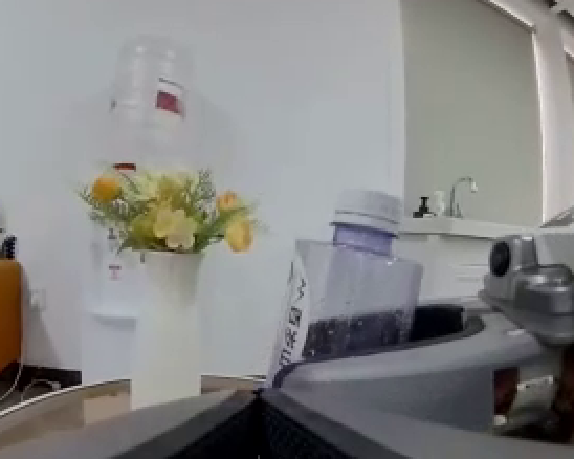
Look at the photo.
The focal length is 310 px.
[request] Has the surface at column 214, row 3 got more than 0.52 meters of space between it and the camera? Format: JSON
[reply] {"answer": true}
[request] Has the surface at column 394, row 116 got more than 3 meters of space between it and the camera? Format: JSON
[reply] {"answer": false}
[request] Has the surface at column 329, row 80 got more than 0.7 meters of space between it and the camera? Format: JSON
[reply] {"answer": true}
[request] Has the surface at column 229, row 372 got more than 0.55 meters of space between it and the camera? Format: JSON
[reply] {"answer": true}
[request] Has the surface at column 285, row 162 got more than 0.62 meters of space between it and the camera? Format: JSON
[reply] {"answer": true}
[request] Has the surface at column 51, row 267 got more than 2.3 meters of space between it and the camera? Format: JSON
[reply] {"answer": false}
